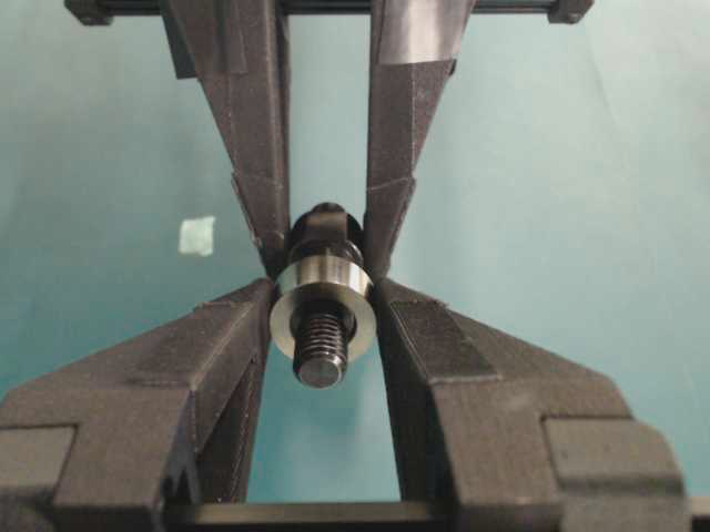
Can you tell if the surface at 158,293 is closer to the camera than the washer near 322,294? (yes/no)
no
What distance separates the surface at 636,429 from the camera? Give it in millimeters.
74 millimetres
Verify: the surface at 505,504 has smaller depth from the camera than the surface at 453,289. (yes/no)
yes
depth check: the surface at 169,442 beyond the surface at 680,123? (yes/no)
no
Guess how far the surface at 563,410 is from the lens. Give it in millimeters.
78 millimetres
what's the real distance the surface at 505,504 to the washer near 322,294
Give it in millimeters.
89 millimetres
